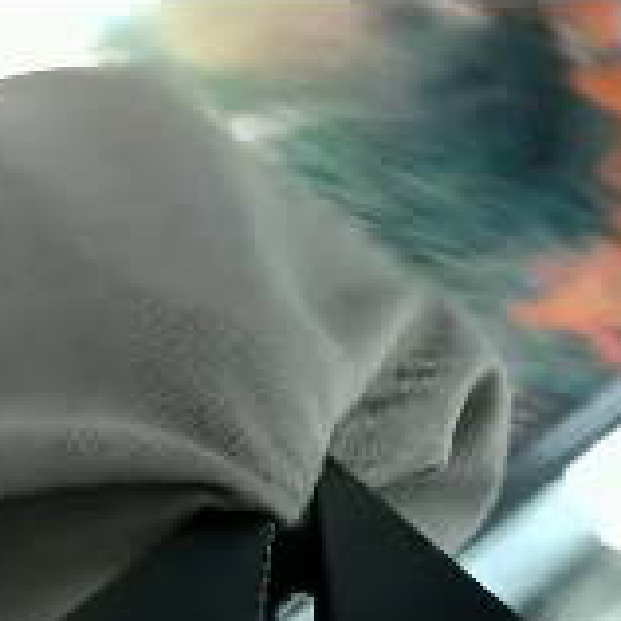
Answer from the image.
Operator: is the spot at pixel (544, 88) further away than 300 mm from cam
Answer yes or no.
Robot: yes
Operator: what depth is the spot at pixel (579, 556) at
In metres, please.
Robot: 0.495 m
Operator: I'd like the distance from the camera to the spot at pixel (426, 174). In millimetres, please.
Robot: 421 mm
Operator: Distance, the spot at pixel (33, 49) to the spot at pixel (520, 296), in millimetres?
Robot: 253 mm
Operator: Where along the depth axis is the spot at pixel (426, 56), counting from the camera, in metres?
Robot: 0.418 m
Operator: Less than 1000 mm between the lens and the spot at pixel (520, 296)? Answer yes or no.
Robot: yes
